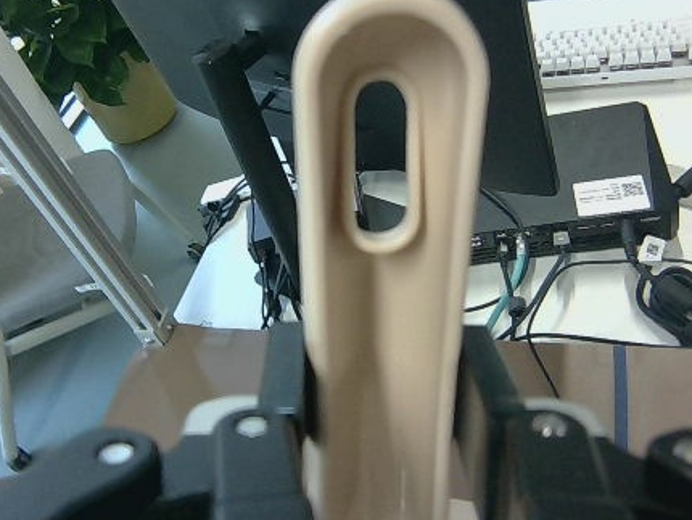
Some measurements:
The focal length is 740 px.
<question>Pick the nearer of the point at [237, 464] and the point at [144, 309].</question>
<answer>The point at [237, 464].</answer>
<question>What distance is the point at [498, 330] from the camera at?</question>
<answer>30.9 inches.</answer>
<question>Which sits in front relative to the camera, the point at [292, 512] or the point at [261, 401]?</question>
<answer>The point at [292, 512].</answer>
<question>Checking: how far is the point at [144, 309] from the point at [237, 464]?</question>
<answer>29.2 inches.</answer>
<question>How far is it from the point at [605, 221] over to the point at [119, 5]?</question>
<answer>22.6 inches.</answer>
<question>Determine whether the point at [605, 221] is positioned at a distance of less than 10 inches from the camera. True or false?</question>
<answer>False.</answer>
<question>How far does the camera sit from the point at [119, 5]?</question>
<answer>31.0 inches.</answer>
